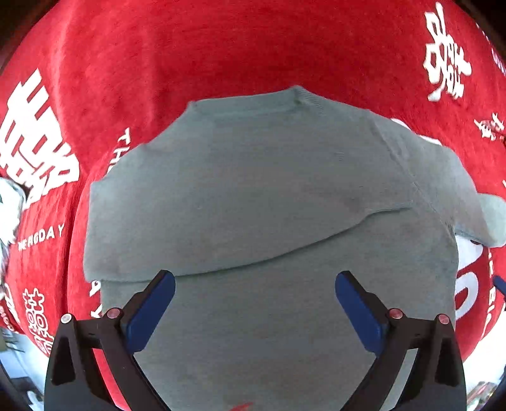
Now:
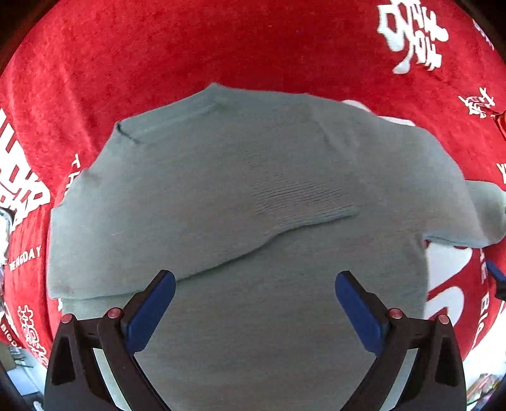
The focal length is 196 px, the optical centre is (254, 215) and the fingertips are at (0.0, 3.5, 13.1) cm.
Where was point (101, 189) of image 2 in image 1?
[160, 166]
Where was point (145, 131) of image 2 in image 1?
[225, 114]
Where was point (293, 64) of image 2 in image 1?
[359, 84]
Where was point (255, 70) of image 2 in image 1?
[332, 82]
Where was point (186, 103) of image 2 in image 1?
[271, 97]
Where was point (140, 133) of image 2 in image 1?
[219, 115]
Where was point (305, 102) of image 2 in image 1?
[370, 117]
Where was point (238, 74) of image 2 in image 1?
[318, 83]
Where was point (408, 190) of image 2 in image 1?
[440, 194]
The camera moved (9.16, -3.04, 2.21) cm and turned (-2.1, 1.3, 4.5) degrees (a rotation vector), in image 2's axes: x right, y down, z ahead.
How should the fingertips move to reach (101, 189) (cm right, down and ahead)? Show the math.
Same point in image 1: (160, 166)
Lens distortion: too large to triangulate
Depth ≈ 20.6 cm
Right of the camera ≈ -20.9 cm
Down from the camera ≈ -3.5 cm
From the fingertips = (right, down, depth) - fingertips = (-20.9, -3.5, 20.6) - (0.0, 3.5, 13.1) = (-20.9, -7.0, 7.5) cm
Would closing now pinch that exact spot? no
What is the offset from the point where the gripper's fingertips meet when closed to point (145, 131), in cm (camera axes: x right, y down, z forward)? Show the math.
Same point in image 1: (225, 114)
Lens distortion: too large to triangulate
Depth ≈ 21.2 cm
Right of the camera ≈ -14.4 cm
Down from the camera ≈ -11.1 cm
From the fingertips = (right, down, depth) - fingertips = (-14.4, -11.1, 21.2) - (0.0, 3.5, 13.1) = (-14.4, -14.6, 8.1) cm
Would closing now pinch that exact spot? no
